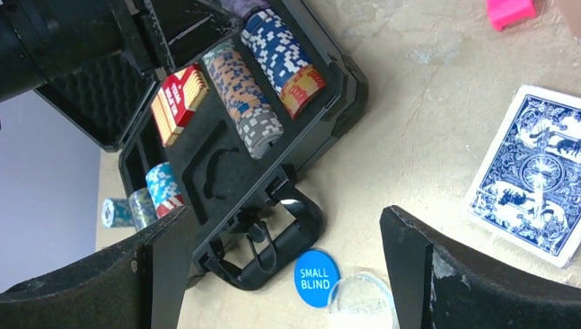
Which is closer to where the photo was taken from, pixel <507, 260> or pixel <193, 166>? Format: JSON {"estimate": "pixel <507, 260>"}
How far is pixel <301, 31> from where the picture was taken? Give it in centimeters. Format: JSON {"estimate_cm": 32.3}
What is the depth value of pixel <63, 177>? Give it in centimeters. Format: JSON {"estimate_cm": 71.6}
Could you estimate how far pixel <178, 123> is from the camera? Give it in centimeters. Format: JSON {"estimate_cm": 42.2}
